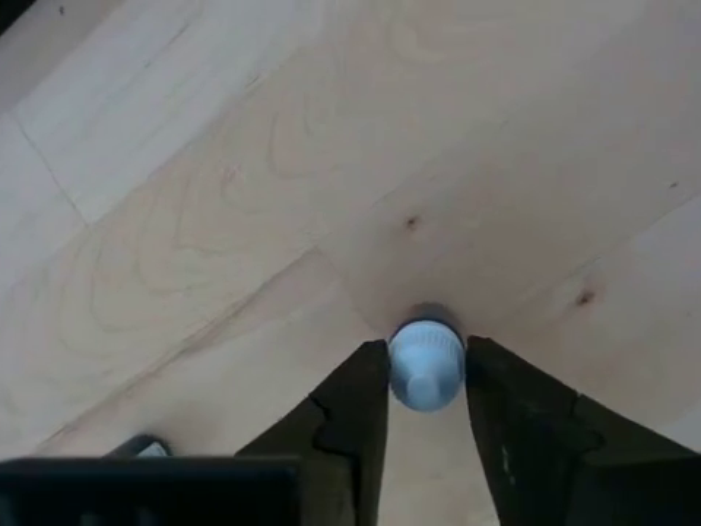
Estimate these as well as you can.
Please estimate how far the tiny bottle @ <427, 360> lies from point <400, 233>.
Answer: 4.6cm
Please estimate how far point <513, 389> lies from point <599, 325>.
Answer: 6.1cm
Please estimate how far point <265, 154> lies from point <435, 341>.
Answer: 7.5cm
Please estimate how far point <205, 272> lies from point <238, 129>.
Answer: 4.4cm
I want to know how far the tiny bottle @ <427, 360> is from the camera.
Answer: 9.5cm
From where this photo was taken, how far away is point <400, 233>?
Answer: 13.2cm
